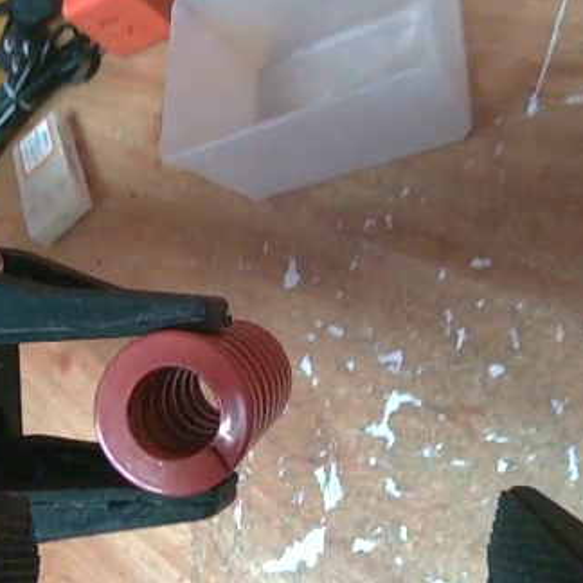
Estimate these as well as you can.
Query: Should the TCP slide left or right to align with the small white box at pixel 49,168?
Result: Left
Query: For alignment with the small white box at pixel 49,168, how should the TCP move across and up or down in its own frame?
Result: 15.8 cm to the left, 8.1 cm down
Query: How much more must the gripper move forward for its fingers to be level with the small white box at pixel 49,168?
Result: 41.1 cm
